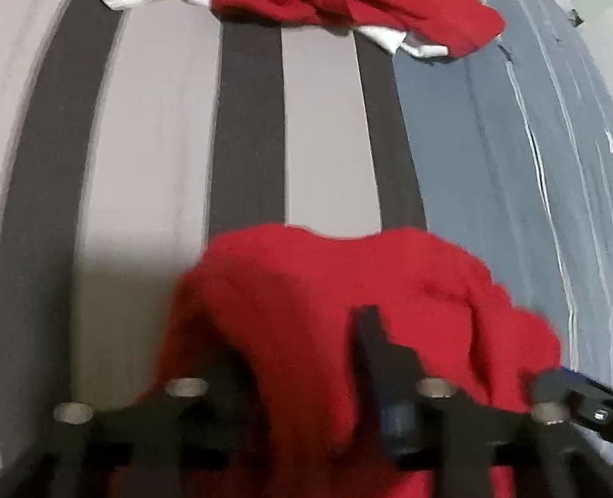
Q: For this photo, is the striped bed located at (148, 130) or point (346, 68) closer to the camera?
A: The striped bed located at (148, 130)
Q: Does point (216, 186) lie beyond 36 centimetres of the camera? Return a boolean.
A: False
